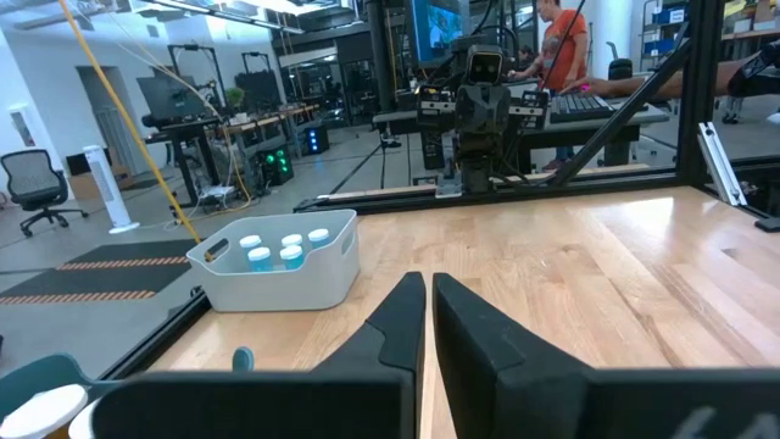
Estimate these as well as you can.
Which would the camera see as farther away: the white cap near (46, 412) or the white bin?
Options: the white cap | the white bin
the white bin
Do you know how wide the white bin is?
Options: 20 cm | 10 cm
20 cm
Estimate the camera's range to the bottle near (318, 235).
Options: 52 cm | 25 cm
52 cm
